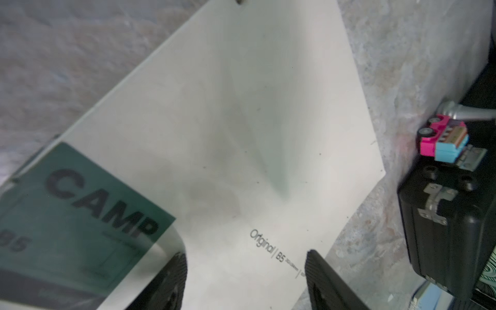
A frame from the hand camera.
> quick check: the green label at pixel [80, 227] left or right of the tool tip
left
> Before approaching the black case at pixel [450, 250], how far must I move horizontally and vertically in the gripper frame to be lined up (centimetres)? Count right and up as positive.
23.5, -9.0
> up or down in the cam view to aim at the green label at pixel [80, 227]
up
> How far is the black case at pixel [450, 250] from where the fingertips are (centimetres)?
26.1
